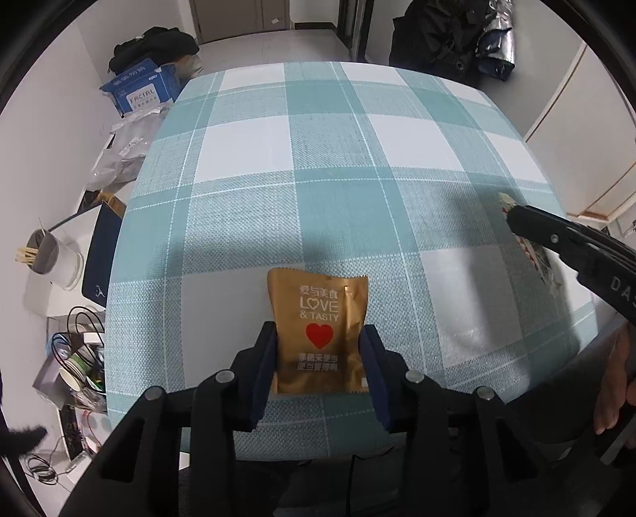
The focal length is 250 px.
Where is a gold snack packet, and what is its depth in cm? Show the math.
Position in the image: (320, 332)
Endpoints: (317, 273), (317, 392)
Apparent size = 392 − 273 = 119 px
Real size ≈ 5.8 cm
Depth = focal length × real size / apparent size = 250 × 5.8 / 119 = 12.2 cm
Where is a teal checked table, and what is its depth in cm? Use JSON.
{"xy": [302, 159], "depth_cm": 16.5}
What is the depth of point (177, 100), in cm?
19.9
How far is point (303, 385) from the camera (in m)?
0.106
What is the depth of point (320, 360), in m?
0.109
